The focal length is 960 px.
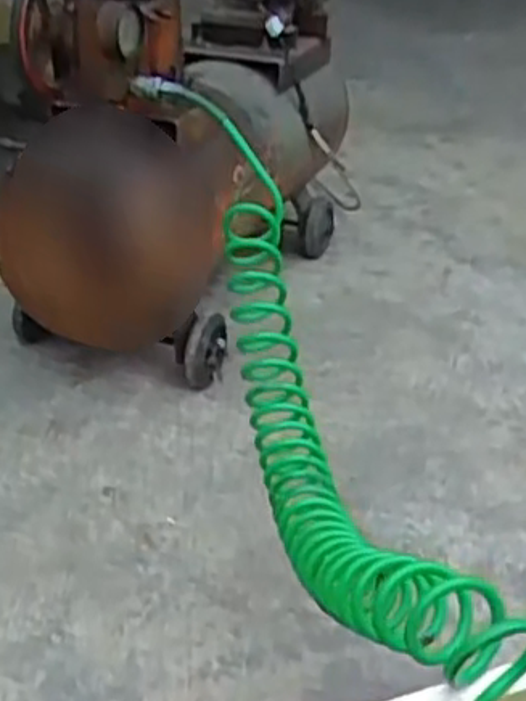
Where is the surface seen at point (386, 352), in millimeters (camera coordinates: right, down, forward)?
(165, 5, 1306)

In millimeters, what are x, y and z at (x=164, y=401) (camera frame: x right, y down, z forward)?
(-119, 62, 1155)

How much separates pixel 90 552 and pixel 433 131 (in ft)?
5.145

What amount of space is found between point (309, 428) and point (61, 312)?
17.42 inches

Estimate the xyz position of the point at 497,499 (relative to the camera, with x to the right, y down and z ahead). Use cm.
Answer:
(25.7, 16.4, 106.0)

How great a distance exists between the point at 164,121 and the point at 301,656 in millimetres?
583

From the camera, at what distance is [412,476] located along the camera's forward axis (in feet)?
3.518

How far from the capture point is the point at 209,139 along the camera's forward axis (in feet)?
3.594

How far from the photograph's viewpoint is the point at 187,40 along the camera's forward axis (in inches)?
51.23

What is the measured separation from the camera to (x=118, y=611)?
85.9cm

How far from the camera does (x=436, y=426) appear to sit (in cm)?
116.8

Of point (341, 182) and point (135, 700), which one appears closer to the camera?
point (135, 700)

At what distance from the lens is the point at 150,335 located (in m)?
1.245

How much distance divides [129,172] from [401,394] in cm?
43.2

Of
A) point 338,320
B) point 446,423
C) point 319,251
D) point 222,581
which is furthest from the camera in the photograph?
point 319,251

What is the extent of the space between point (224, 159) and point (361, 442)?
364mm

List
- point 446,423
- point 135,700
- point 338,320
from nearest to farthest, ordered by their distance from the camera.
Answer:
point 135,700
point 446,423
point 338,320

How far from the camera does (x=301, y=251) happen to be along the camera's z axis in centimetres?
155.4

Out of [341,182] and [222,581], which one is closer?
[222,581]

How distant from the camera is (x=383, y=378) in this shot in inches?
49.52

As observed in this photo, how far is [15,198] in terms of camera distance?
1.080 metres

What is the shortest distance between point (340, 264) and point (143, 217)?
45.2 cm
